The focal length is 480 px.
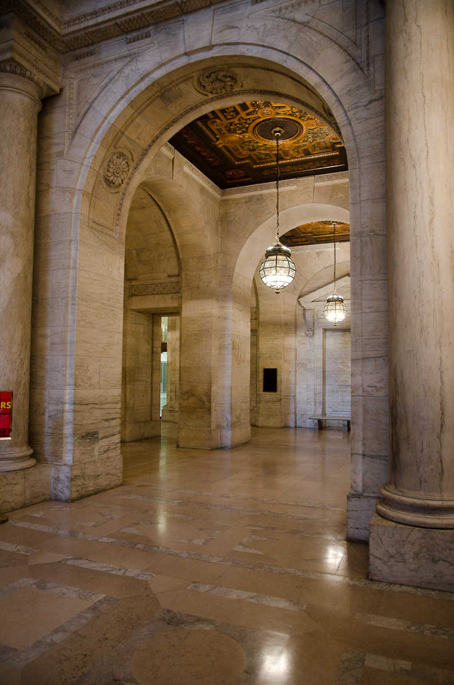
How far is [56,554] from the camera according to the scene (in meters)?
4.14

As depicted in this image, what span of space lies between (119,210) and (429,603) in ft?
20.0

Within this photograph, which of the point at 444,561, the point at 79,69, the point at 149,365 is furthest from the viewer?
the point at 149,365

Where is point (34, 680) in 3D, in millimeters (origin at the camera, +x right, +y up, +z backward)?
(-964, -1694, -2416)

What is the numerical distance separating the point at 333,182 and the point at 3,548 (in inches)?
359

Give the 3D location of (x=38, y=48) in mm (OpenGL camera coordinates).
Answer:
(-2458, 3840, -6293)

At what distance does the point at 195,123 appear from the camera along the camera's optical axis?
841cm

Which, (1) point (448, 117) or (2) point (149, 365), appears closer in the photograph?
(1) point (448, 117)

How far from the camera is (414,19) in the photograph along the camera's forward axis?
402cm

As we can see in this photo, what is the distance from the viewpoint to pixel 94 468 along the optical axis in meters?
6.42

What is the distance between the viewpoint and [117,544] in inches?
172

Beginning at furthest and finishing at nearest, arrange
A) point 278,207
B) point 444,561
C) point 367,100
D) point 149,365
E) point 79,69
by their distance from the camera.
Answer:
point 149,365 > point 278,207 > point 79,69 > point 367,100 > point 444,561

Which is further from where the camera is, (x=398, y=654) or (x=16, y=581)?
(x=16, y=581)

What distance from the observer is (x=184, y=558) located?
4.04m

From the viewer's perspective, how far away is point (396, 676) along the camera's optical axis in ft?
8.11

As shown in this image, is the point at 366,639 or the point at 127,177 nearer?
the point at 366,639

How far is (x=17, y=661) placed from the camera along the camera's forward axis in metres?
2.57

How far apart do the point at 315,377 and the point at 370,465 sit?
12232 millimetres

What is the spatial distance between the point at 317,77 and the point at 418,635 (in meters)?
5.17

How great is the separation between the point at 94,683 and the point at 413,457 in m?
2.66

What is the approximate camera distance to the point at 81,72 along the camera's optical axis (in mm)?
6547

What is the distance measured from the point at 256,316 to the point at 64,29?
36.2 feet

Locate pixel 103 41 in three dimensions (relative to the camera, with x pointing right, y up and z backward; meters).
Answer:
(-1.65, 4.00, -6.41)
